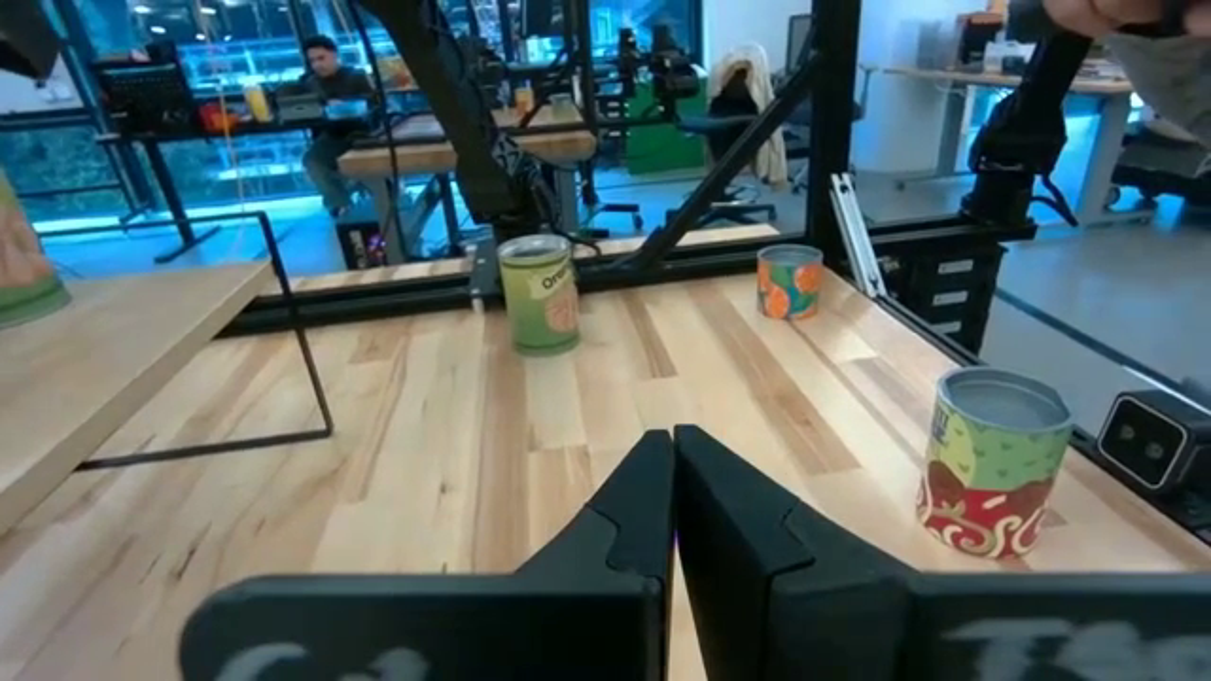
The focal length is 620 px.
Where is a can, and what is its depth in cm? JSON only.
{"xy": [536, 256], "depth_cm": 56.5}
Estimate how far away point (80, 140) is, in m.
3.501
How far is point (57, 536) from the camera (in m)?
0.405
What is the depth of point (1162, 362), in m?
2.131
